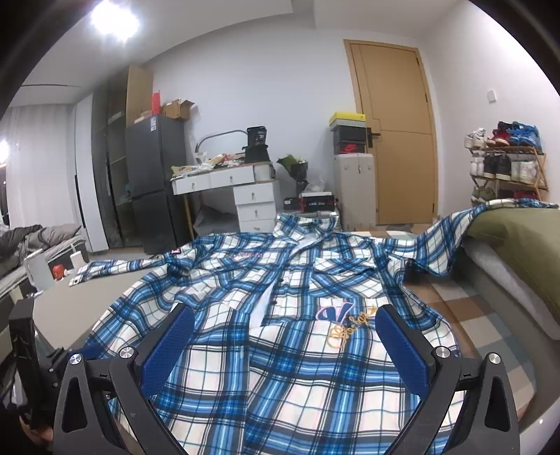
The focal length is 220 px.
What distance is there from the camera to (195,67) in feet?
5.38

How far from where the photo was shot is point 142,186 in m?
1.73

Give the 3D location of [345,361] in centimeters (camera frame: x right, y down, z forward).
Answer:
(7.0, 13.7, 21.2)

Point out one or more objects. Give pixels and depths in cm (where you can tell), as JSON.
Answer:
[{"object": "shoe rack", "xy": [507, 168]}, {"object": "grey mattress", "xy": [496, 268]}, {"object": "white kettle", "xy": [38, 269]}, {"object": "embroidered chest logo", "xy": [341, 316]}, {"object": "white dresser", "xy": [244, 195], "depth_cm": 166.2}, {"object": "shirt", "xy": [280, 350], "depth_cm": 23.7}]

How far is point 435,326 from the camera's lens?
0.749 feet

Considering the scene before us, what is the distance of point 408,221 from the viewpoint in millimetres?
2020

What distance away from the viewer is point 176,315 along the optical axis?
85 mm

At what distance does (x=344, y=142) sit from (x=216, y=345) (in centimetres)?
177.1

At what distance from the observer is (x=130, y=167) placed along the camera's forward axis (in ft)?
5.48

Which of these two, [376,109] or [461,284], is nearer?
[461,284]

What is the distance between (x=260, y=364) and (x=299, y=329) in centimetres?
6.7

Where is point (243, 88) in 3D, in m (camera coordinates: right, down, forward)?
(-0.423, -1.545, 1.736)

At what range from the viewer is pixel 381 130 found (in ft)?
5.84

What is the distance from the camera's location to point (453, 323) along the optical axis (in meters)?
0.24

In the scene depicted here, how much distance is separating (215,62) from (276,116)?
1004mm

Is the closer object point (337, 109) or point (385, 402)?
point (385, 402)

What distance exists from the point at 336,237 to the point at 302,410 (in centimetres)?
48.4

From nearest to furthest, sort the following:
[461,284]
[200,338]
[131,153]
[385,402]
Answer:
[385,402]
[200,338]
[461,284]
[131,153]
